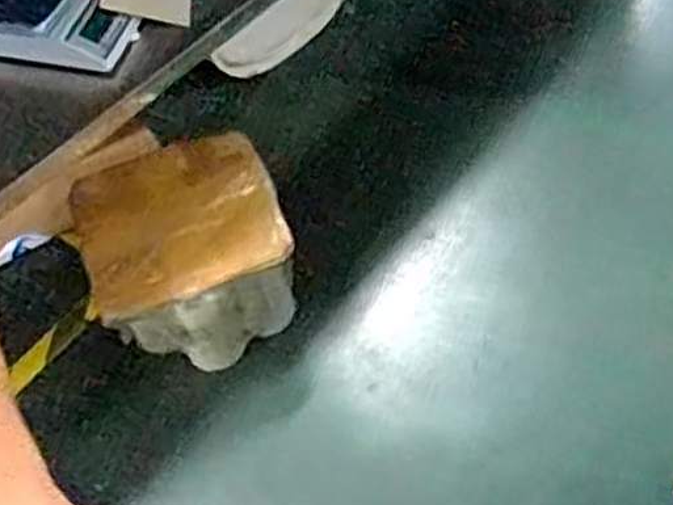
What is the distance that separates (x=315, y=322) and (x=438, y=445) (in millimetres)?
320

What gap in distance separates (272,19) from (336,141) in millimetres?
398

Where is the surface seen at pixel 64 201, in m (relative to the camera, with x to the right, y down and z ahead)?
(-0.397, -0.077, 1.360)

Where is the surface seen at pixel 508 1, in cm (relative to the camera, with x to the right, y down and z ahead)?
(36.8, -53.9, 184.7)

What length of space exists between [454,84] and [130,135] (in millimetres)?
687

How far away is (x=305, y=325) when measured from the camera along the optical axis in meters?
1.598

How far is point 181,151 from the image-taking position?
1.405 metres

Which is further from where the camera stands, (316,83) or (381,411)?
(316,83)

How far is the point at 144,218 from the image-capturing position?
4.423ft

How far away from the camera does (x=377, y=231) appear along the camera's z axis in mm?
1686

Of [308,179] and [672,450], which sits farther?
[308,179]

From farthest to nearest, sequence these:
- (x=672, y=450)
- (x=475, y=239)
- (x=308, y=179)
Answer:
1. (x=308, y=179)
2. (x=475, y=239)
3. (x=672, y=450)

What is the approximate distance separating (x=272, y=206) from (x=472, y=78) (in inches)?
25.61

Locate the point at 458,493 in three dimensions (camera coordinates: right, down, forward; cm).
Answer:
(18.5, 36.2, 134.5)

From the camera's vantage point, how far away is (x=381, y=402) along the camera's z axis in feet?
4.650

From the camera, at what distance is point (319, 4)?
1901 mm

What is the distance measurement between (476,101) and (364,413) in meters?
0.706

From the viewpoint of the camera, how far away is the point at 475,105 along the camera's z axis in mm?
1755

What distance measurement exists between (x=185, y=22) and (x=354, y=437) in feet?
2.254

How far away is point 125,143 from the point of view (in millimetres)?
1422

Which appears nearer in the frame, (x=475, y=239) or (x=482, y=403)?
(x=482, y=403)

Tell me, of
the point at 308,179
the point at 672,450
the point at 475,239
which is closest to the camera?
the point at 672,450

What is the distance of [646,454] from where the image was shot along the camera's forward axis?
1308mm
